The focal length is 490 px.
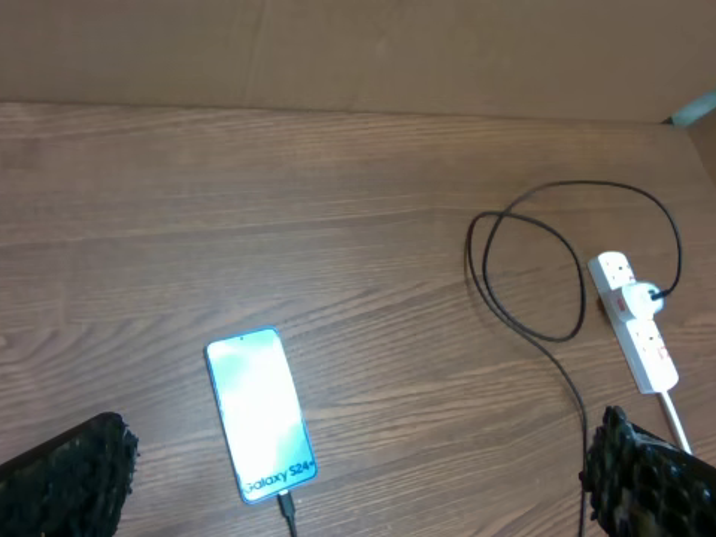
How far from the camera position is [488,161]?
2.404ft

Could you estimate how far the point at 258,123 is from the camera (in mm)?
616

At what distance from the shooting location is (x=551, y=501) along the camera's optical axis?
56.2cm

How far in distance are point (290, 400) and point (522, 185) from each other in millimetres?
482

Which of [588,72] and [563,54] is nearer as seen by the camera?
[563,54]

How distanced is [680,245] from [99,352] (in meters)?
0.89

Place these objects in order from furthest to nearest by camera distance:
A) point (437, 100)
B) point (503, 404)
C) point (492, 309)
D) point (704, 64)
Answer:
point (704, 64) > point (437, 100) > point (492, 309) > point (503, 404)

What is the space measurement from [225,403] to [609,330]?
1.772 feet

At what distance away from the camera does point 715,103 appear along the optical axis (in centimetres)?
92.3

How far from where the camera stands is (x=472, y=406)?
57.2 cm

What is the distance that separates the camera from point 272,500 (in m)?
0.46

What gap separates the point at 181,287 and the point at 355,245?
0.21 m

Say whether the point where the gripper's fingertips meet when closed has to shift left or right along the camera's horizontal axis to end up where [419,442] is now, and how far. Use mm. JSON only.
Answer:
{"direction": "right", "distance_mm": 67}

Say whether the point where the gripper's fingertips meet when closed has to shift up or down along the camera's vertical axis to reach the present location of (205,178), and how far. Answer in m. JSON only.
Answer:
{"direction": "up", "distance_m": 0.138}

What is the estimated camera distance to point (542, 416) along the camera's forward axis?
600mm

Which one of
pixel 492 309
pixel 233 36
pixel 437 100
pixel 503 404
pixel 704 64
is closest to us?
pixel 233 36

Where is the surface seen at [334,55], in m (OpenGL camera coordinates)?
(-0.027, 0.251, -0.572)

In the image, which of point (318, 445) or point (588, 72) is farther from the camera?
point (588, 72)

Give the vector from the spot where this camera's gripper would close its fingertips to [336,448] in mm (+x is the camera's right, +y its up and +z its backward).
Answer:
(-24, -152, -407)

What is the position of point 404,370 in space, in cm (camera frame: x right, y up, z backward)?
(5.5, -11.8, -56.0)

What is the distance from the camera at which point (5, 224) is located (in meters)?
0.47

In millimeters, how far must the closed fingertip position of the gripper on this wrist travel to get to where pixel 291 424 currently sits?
417

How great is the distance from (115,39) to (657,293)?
2.390 ft

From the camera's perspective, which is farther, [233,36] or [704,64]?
[704,64]

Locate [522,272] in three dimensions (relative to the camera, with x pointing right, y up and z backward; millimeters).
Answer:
(232, -5, -676)

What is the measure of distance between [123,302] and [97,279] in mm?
33

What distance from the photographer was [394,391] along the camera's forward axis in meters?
0.55
